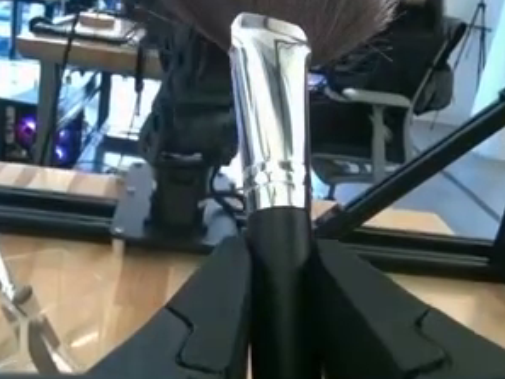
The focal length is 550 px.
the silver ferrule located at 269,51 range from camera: 11 cm
